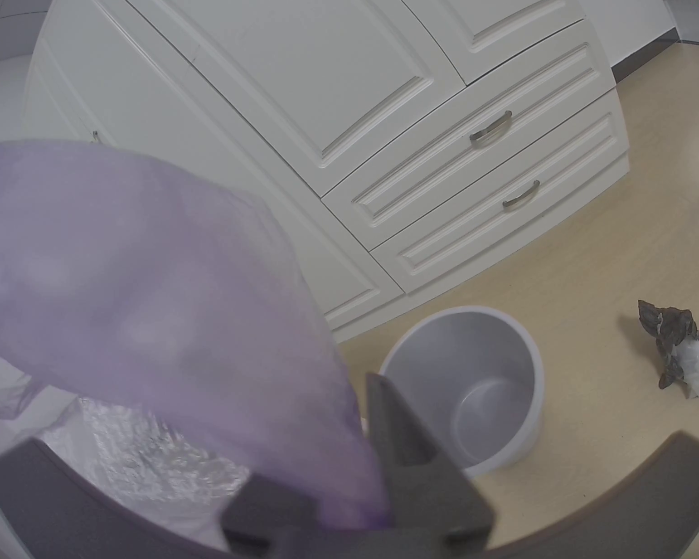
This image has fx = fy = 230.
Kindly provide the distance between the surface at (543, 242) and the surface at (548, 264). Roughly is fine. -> 0.08 metres
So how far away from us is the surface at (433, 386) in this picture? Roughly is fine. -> 0.40 metres
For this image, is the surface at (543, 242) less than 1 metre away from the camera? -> Yes
